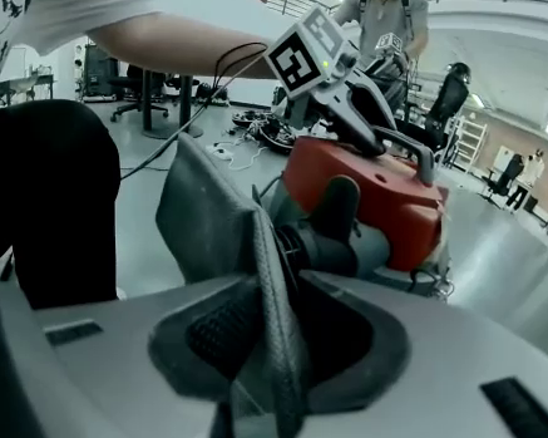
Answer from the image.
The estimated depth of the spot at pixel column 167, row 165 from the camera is 3.3 feet.
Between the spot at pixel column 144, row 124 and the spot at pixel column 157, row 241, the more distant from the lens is the spot at pixel column 144, row 124.
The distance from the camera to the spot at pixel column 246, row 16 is 8.0 feet.
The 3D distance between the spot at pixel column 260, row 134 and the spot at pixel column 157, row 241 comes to 4.6 feet.
